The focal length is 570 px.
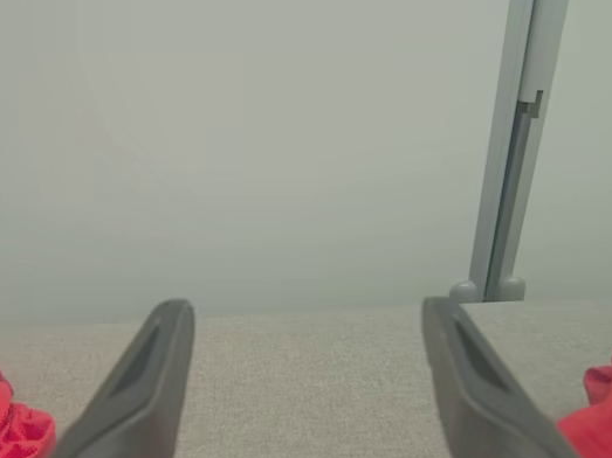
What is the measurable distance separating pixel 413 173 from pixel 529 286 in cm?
26.9

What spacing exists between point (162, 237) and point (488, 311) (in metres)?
0.419

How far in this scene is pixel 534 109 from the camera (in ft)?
2.436

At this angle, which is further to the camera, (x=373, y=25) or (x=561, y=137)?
(x=561, y=137)

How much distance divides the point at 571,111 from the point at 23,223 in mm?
702

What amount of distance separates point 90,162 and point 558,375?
55.3cm

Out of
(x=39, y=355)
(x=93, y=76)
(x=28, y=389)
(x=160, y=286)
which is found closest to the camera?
(x=28, y=389)

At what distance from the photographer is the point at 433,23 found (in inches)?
26.83

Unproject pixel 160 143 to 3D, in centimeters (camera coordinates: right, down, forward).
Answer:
(-17.1, -10.1, 69.2)

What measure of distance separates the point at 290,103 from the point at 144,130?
173mm

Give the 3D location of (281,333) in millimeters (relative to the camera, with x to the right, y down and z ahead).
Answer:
(-20, 85, 463)

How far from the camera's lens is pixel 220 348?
442mm

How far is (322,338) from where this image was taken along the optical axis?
1.501 feet

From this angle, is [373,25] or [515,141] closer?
[373,25]

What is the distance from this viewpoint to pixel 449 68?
703 mm

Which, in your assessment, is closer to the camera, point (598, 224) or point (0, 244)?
point (0, 244)

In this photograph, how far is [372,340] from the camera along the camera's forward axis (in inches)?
17.77

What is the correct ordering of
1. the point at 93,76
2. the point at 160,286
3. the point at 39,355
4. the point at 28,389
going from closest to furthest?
the point at 28,389 → the point at 39,355 → the point at 93,76 → the point at 160,286

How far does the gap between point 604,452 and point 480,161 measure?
545 millimetres

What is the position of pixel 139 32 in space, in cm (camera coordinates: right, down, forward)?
(-18.0, -21.4, 64.6)

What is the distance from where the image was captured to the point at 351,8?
0.665 m

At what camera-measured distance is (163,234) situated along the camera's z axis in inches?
28.84

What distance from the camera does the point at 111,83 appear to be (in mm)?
661
